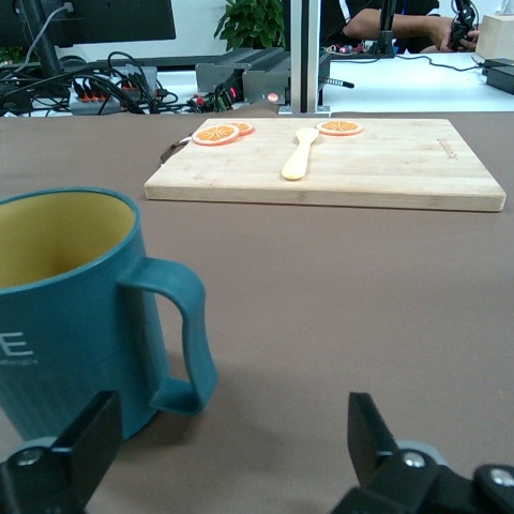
1. Does a rightward nudge carry the cup at column 44, row 306 away from the centre or toward the centre of the image?
[1] away from the centre
[2] toward the centre
[2] toward the centre
2. Would the cup at column 44, row 306 be in the half of this photo touching the neighbouring image if the neighbour went on the right?
[1] no
[2] yes
[1] no
